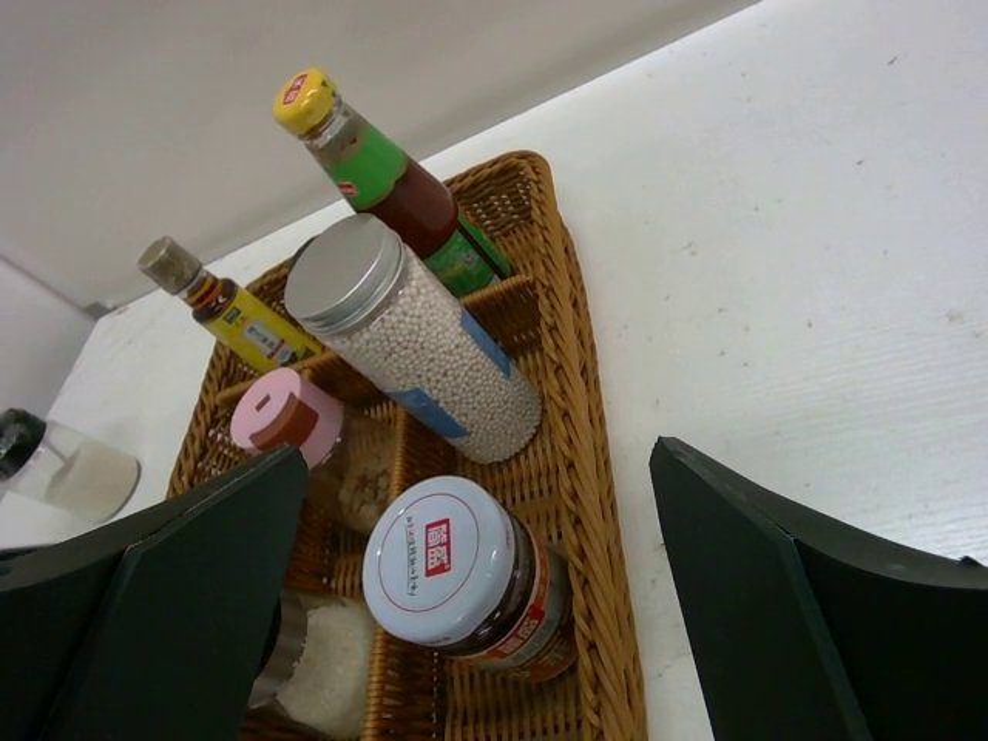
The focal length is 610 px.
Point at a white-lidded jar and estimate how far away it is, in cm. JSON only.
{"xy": [358, 289], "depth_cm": 24.6}
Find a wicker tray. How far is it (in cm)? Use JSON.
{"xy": [499, 710], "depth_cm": 27.8}
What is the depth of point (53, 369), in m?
0.81
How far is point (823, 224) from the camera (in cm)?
34.4
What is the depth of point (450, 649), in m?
0.22
